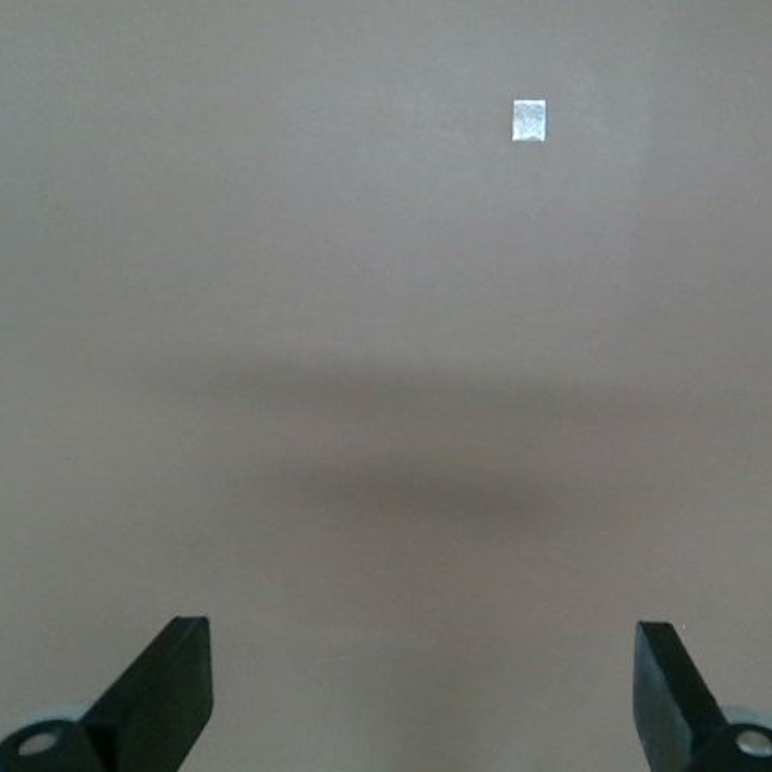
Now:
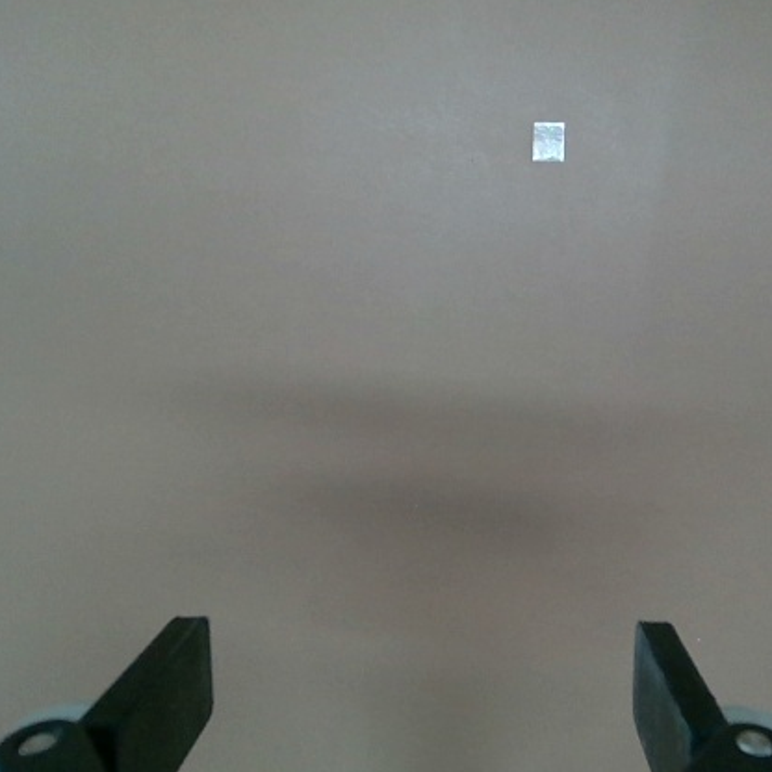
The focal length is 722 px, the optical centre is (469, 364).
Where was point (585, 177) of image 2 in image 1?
[567, 157]
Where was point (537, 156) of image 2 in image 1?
[517, 136]
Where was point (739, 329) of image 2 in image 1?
[724, 312]
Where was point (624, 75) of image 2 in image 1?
[606, 50]
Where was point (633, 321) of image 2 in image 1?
[617, 305]
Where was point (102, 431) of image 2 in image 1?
[73, 422]
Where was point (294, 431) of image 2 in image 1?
[270, 420]
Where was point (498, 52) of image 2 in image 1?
[476, 27]
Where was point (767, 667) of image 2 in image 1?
[752, 652]
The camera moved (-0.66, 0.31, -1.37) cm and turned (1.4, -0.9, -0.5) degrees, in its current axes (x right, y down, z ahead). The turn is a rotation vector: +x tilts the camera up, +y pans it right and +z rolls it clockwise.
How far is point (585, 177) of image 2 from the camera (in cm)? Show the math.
Same point in image 1: (567, 157)
Lens distortion: small
Without the rotation = (567, 157) rotated by (-1.4, 0.9, 0.5) degrees = (580, 176)
Parallax in x = 580 - 585 = -5 px, too small to triangulate
Estimated depth ≈ 56.0 cm
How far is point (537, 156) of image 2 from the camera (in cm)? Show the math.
Same point in image 1: (517, 136)
Lens distortion: small
Without the rotation = (517, 136) rotated by (-1.4, 0.9, 0.5) degrees = (530, 155)
Parallax in x = 530 - 537 = -7 px, too small to triangulate
Estimated depth ≈ 55.7 cm
